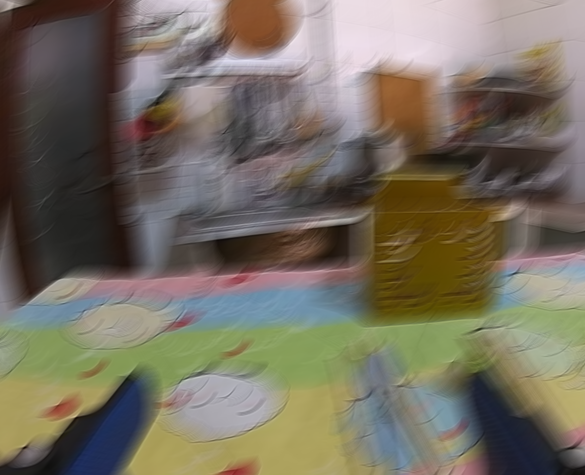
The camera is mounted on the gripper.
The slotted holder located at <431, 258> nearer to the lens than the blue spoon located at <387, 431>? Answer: Nope.
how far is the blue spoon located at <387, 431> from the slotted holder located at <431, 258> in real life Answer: Estimated: 0.224m.
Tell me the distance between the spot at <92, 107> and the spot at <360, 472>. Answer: Estimated: 1.739m.
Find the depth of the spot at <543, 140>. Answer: I'd estimate 1.759m.
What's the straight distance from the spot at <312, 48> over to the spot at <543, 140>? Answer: Best guess: 1.363m.
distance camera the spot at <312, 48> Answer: It's about 1.734m away.
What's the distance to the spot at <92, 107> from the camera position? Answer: The camera is 1.462m from the spot at <92, 107>.
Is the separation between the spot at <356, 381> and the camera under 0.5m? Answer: Yep.
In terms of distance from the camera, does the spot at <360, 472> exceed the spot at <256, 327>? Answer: Nope.
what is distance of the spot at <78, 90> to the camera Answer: Depth: 1.427m.
